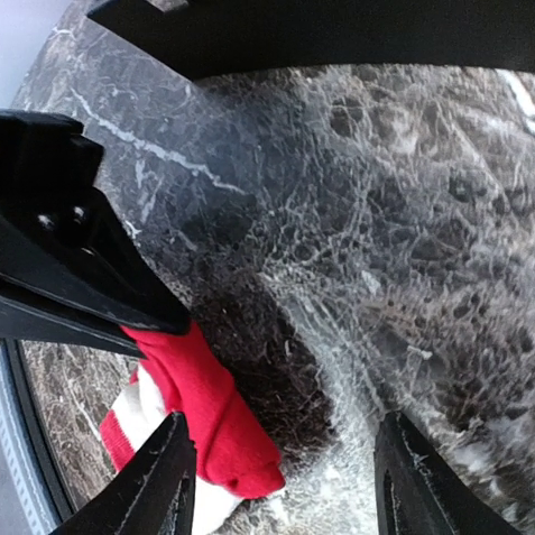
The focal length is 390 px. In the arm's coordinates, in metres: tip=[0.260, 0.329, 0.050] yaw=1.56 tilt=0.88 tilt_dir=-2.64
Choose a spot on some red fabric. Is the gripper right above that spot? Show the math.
Red fabric: pixel (239, 459)
Going straight down, the gripper lands at: (343, 439)
Offset right in the image ~ -0.022 m
Offset up in the image ~ -0.003 m
Image right, in the arm's axes = (cos(yaw), sin(yaw)) = (cos(1.56), sin(1.56)) = (0.011, 1.000)
Image up, in the arm's axes = (-sin(yaw), cos(yaw)) = (-1.000, 0.011)
Move = offset right * image right + offset up * image up = -0.022 * (0.011, 1.000) + (-0.003) * (-1.000, 0.011) = (0.003, -0.022) m
Target = tip + move = (0.260, 0.329) + (0.003, -0.022) = (0.263, 0.307) m
Distance to move = sqrt(0.003**2 + (-0.022)**2) = 0.022 m
Lined up (within 0.02 m)? 0.022 >= 0.02, so no
